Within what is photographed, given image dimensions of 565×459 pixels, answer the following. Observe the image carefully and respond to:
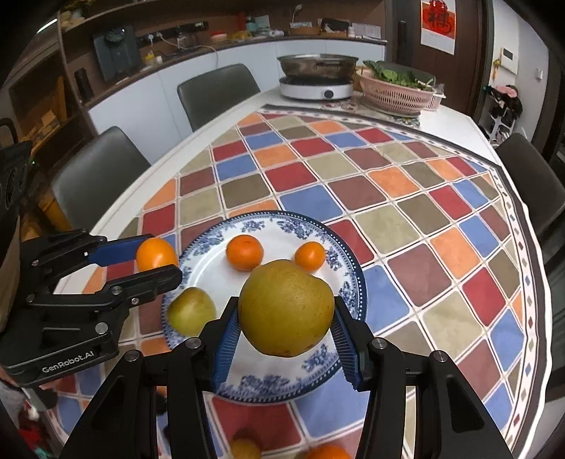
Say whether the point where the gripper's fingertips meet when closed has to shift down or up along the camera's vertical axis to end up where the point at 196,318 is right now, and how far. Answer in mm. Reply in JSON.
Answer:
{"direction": "down", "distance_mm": 29}

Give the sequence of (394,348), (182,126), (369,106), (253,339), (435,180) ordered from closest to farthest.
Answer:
1. (394,348)
2. (253,339)
3. (435,180)
4. (369,106)
5. (182,126)

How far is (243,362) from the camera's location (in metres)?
0.18

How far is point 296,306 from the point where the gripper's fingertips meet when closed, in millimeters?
38

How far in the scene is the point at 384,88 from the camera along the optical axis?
0.41 metres

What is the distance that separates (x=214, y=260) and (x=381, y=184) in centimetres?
26.8

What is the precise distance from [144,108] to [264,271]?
1.06 m

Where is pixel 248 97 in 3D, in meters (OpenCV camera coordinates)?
(-0.159, -0.613, 0.756)

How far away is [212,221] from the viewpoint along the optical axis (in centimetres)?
29.4

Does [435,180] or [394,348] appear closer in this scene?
[394,348]

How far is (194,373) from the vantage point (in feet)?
0.20

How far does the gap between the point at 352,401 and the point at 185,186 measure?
397 mm

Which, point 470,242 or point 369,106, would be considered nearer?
point 470,242

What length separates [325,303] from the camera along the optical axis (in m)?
0.10

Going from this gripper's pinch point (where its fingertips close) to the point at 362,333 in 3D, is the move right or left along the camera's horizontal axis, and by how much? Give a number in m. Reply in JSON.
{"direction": "right", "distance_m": 0.031}

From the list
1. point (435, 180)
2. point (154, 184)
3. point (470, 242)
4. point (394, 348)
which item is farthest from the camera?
point (154, 184)

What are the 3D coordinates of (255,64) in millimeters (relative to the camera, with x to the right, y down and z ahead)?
(-216, -1288, 1167)

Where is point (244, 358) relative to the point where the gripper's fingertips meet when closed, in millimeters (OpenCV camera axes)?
(-40, 71, 52)

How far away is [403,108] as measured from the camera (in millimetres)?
441

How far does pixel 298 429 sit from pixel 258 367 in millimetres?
71

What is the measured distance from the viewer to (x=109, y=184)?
573mm

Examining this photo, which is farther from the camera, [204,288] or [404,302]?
[204,288]

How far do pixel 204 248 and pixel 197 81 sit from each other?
2.427ft

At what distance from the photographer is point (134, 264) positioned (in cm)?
26.2

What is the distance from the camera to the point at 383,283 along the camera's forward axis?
217 millimetres

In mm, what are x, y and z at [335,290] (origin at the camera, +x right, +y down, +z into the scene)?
(50, 47, 210)

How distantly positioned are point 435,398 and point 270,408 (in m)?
0.16
